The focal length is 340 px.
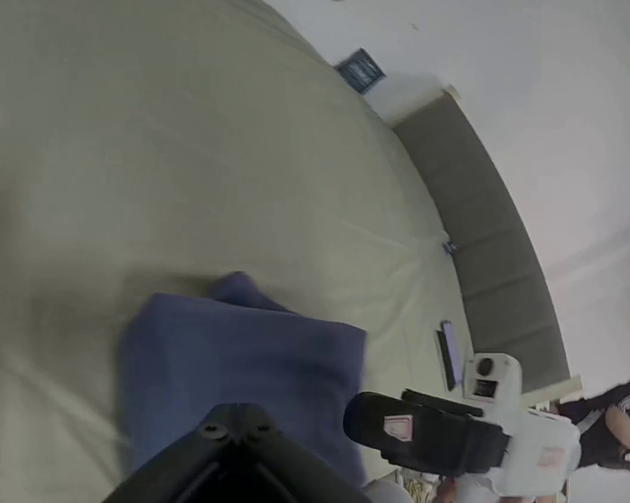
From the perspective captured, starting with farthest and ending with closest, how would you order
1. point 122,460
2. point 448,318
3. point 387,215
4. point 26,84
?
point 448,318
point 387,215
point 26,84
point 122,460

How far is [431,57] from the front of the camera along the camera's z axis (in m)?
1.19

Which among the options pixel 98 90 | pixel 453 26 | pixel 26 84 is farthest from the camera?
pixel 453 26

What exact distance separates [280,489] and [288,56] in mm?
772

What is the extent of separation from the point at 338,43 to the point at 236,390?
122.4 cm

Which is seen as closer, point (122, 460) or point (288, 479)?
point (288, 479)

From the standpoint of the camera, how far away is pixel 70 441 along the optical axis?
0.12m

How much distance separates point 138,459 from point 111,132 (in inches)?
9.05

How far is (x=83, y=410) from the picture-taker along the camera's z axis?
0.437 feet

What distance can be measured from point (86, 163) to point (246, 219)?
15.9 cm

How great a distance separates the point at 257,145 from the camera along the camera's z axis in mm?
387

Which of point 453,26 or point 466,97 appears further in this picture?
point 466,97

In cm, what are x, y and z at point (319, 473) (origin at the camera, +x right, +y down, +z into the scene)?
(0.3, 5.1, 6.7)

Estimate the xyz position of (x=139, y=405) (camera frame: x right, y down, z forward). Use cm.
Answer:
(-9.4, 8.7, 15.6)

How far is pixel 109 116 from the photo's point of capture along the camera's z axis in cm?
21.9

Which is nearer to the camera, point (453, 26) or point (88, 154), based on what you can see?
point (88, 154)

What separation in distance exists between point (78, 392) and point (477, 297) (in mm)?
1080

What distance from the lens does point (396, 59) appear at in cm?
118.7

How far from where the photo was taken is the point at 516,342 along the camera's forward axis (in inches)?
35.21

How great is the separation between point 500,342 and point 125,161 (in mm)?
1057

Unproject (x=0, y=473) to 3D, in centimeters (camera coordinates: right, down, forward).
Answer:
(-13.6, 10.5, 8.2)

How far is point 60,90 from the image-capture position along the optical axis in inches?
7.26

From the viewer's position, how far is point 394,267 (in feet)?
2.11
